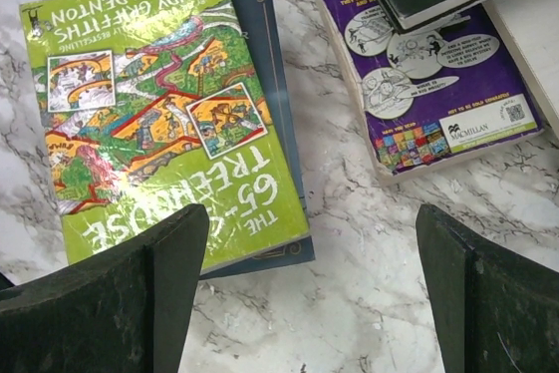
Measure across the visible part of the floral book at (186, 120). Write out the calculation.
Actual size ≈ 12.8 cm
Edge pixels: (47, 153), (265, 103)
Size in pixels = √((265 - 47)² + (153 - 103)²) = 224 px
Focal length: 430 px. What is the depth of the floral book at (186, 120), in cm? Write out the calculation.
Distance = focal length · actual size / size in pixels = 430 · 12.8 / 224 = 24.6 cm
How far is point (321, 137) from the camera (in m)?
0.364
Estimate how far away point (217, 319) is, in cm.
34.3
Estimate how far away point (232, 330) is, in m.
0.339
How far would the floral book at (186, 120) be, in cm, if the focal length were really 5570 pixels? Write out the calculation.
Distance = focal length · actual size / size in pixels = 5570 · 12.8 / 224 = 318.3 cm
